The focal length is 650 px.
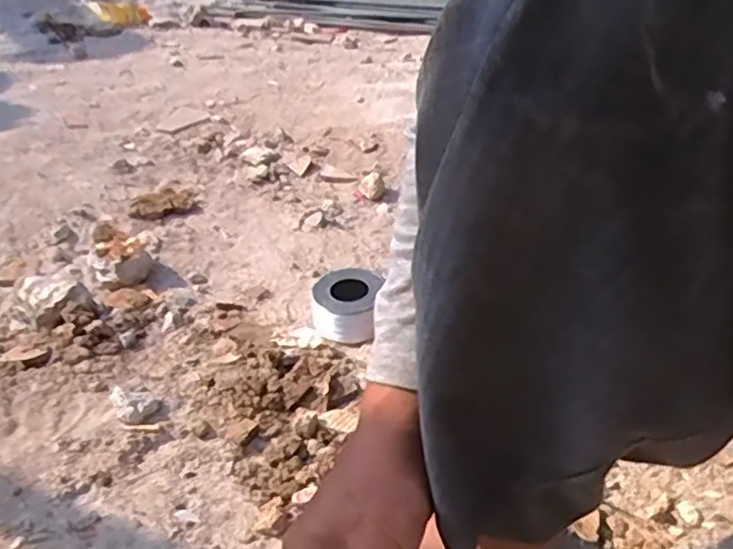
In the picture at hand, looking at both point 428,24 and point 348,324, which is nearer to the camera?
point 348,324

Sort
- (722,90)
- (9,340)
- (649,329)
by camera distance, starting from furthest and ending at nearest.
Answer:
(9,340), (649,329), (722,90)

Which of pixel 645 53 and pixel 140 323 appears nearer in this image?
pixel 645 53

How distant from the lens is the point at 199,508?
513 millimetres

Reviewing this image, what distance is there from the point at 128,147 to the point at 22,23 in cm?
72.6

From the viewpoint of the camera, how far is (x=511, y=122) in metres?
0.173

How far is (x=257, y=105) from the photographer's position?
1200 mm

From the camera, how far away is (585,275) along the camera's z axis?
195mm

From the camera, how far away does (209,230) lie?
34.73 inches

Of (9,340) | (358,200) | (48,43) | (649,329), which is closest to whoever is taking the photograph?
(649,329)

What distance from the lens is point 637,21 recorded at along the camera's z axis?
147mm

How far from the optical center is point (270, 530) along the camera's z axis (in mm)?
496

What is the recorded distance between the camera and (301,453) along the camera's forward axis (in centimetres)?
55.8

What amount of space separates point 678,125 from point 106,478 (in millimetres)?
513

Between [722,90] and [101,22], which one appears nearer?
[722,90]

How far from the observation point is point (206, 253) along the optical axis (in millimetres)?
845

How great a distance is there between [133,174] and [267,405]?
0.539 metres

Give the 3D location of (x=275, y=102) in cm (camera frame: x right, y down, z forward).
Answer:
(-17.0, -31.8, 121.3)

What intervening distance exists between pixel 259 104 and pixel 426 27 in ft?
2.213

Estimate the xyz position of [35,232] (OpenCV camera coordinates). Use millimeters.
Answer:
(-436, -55, 842)

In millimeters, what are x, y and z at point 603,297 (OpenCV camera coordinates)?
(71, 7, 196)

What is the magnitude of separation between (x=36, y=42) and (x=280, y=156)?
0.802 m

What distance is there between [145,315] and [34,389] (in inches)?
5.51
